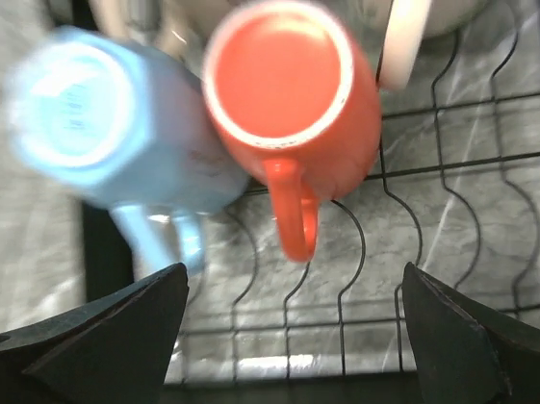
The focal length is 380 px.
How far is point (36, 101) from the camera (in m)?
0.147
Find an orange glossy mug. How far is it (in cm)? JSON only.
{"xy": [291, 87], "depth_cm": 14.0}
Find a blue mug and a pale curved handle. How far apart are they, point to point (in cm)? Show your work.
Blue mug: pixel (109, 115), depth ≈ 14.4 cm
Pale curved handle: pixel (408, 16), depth ≈ 15.2 cm
Gap across the image ≈ 12.5 cm
Depth gap = 15.2 − 14.4 = 0.8 cm
Straight-line distance = √(gap across the image² + depth gap²) = √(12.5² + 0.8²) = 12.5 cm
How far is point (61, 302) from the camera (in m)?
0.295
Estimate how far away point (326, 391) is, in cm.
21.0
